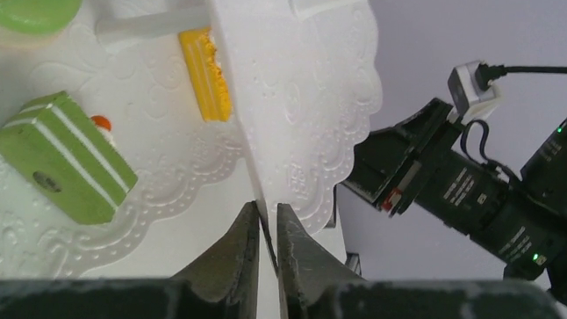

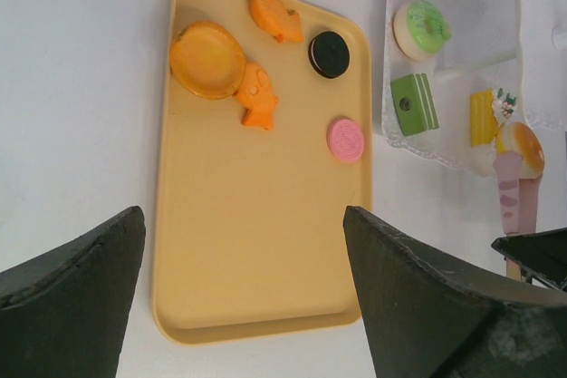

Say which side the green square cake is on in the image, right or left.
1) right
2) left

1) right

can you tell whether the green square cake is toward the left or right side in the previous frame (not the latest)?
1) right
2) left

2) left

